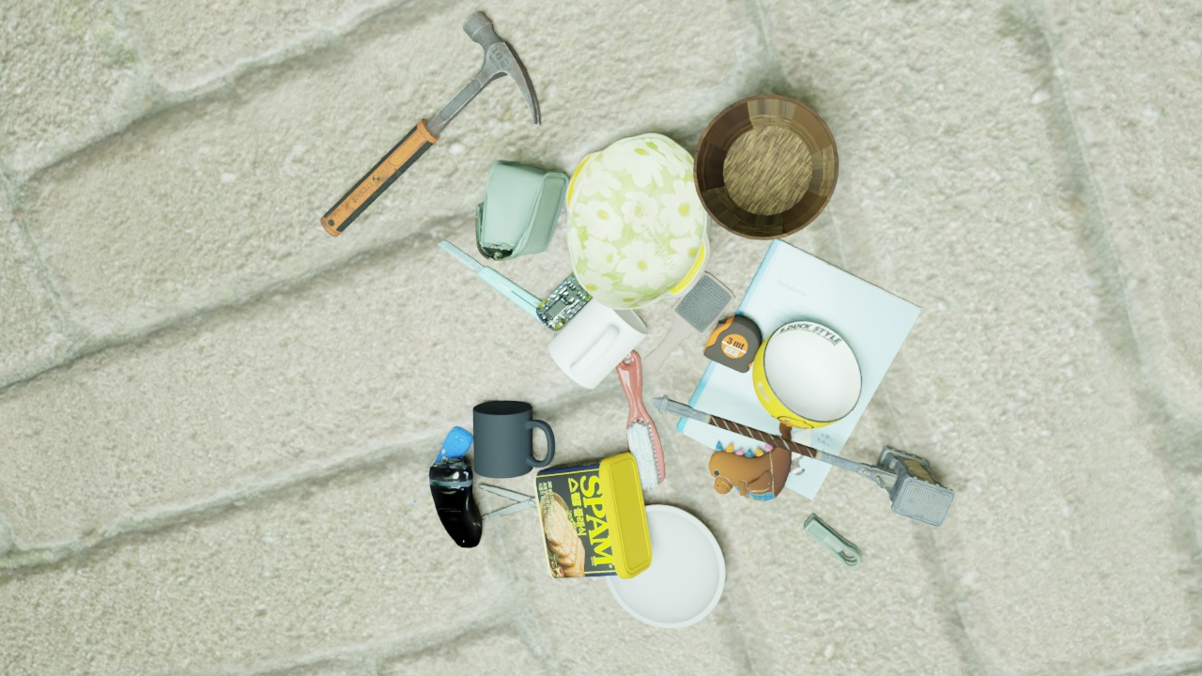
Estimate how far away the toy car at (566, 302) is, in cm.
101.1
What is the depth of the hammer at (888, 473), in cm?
93.0
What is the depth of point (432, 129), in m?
0.997
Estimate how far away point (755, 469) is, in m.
0.953
